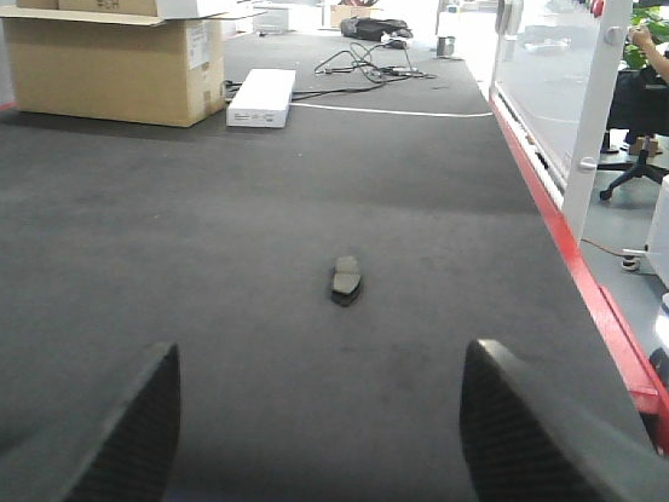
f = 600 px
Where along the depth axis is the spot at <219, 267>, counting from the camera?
0.780 meters
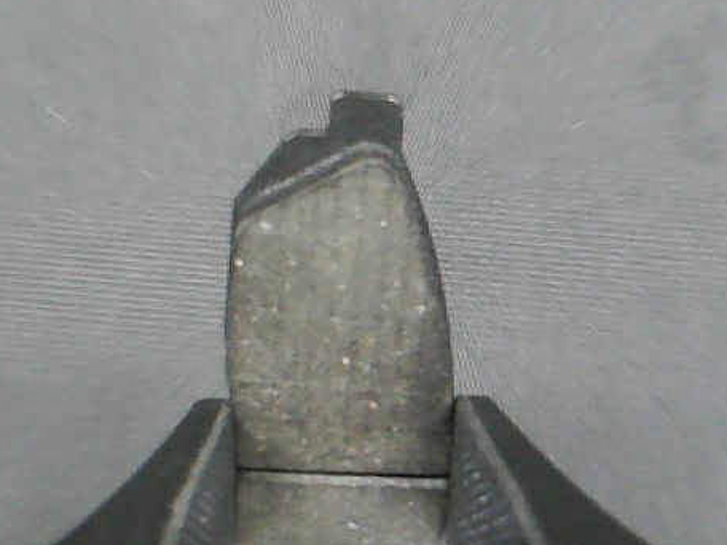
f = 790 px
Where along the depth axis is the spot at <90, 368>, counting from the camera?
0.257 meters
